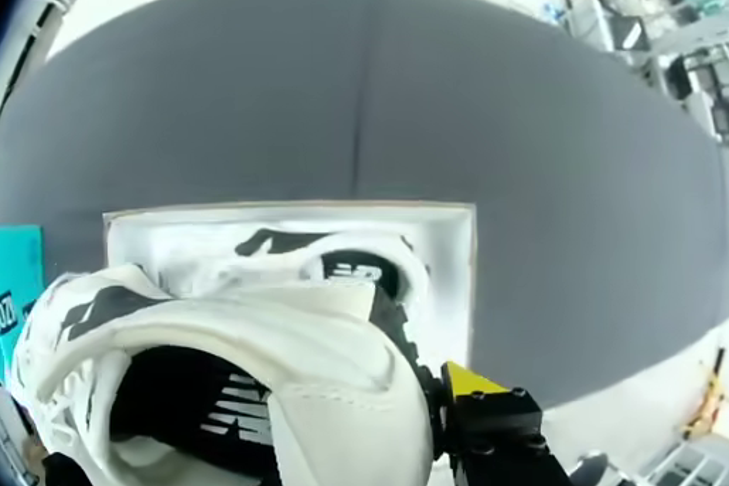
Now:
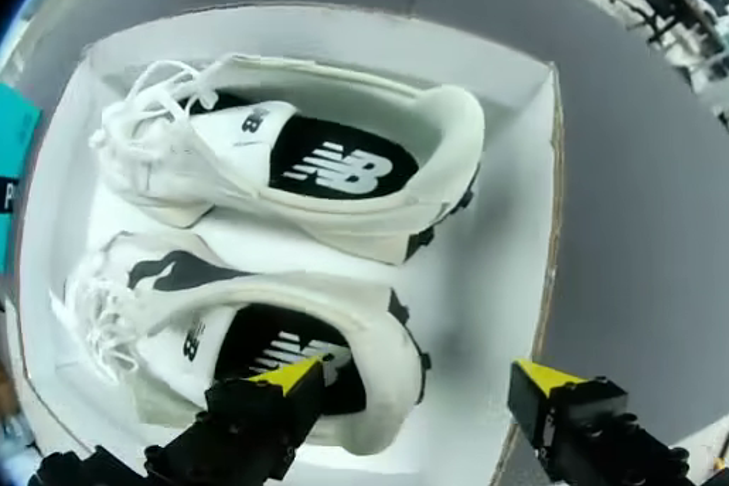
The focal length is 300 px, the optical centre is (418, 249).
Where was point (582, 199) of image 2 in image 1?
[510, 234]
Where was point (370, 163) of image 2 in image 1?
[365, 273]
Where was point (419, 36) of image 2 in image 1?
[383, 209]
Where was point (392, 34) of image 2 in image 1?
[366, 210]
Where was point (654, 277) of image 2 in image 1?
[578, 270]
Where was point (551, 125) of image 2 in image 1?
[468, 251]
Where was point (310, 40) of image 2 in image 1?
[312, 214]
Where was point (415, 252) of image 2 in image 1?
[401, 303]
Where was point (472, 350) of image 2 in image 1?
hidden
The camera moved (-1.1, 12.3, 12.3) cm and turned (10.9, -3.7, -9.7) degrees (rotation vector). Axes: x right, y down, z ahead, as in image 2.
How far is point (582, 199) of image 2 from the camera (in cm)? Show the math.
Same point in image 1: (510, 234)
Lens distortion: too large to triangulate
Estimated depth ~ 25.0 cm
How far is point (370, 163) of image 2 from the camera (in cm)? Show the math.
Same point in image 1: (365, 273)
Lens distortion: small
With the camera's turn undone = (365, 273) rotated by (-10.9, 3.7, 9.7) degrees = (375, 323)
Disparity in y = 323 - 163 = 160 px
Pixels from centre = 323 - 249 = 74 px
Depth = (focal length * move down - pixels from centre * move ahead) / disparity = (300 * 12.3 - 74 * 12.3) / 160 = (3690 - 910.2) / 160 = 2779.8 / 160 = 17.4 cm
